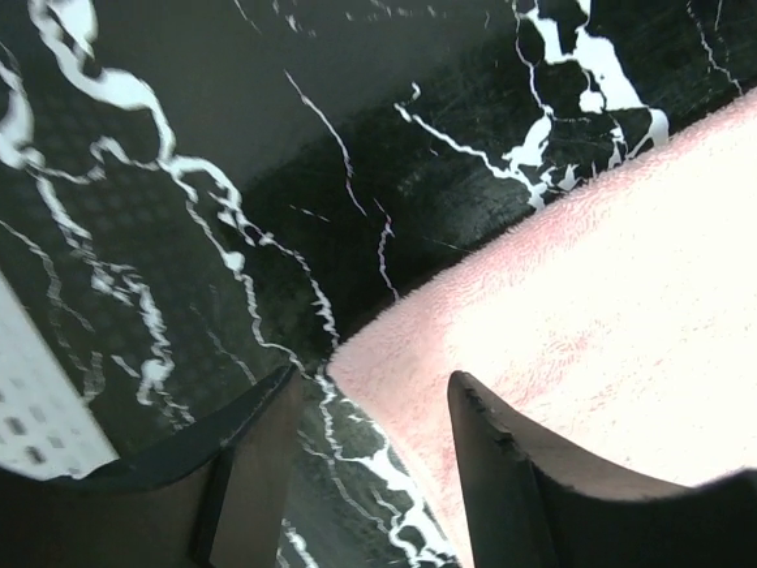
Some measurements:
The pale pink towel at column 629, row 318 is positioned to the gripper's right.
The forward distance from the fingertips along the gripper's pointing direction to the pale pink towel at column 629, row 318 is 3.1cm.
